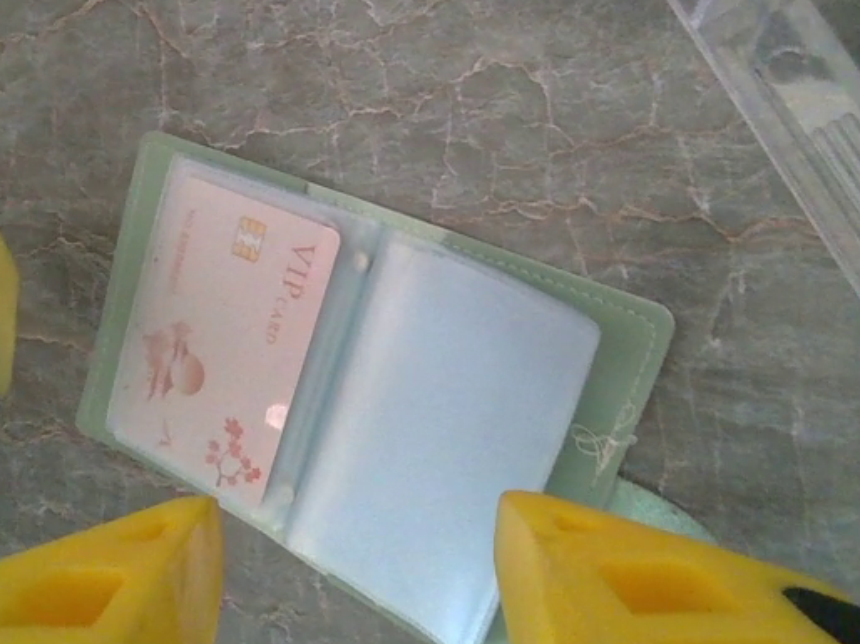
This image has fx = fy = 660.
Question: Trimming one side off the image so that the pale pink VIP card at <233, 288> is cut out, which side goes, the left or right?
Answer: left

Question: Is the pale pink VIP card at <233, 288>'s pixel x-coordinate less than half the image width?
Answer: yes

